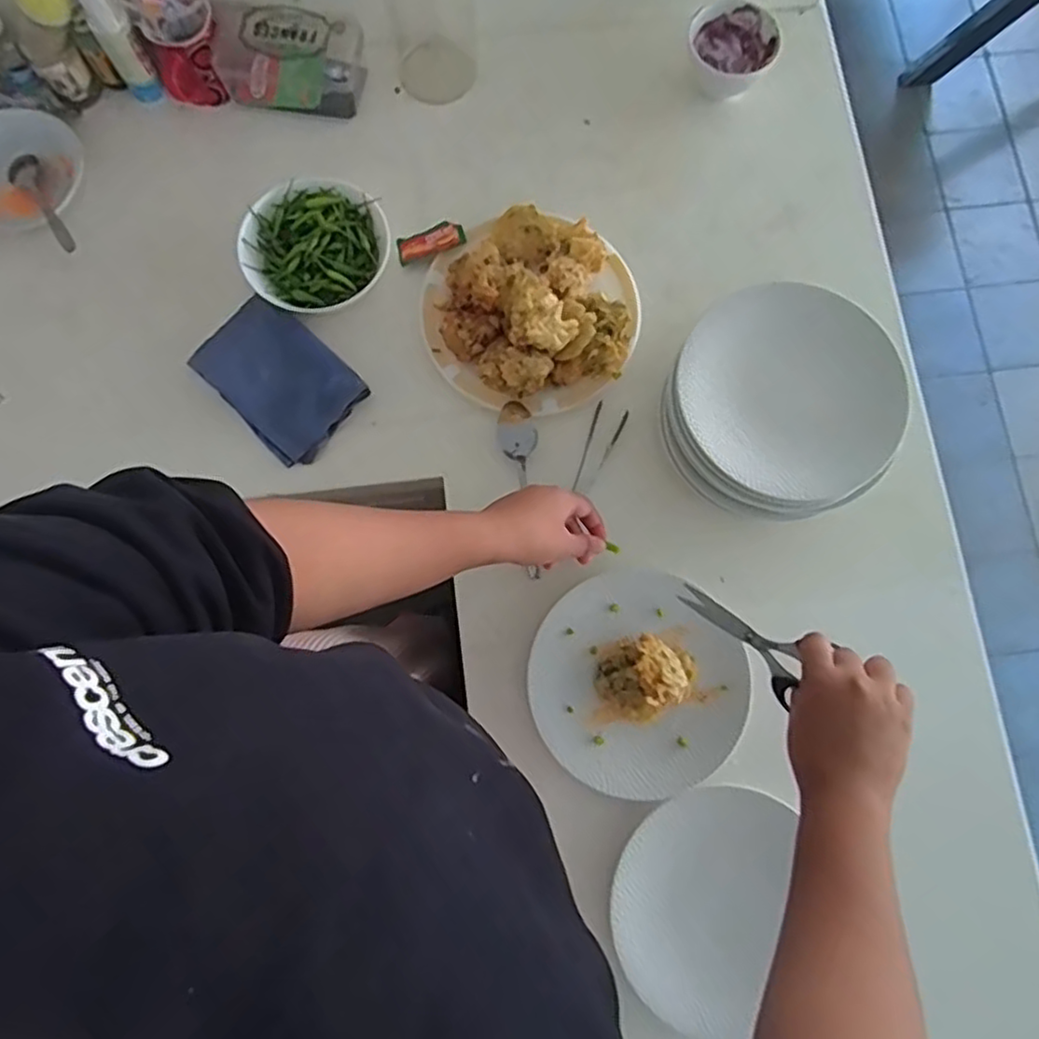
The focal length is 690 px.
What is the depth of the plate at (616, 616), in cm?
63.0
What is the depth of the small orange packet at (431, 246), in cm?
73.0
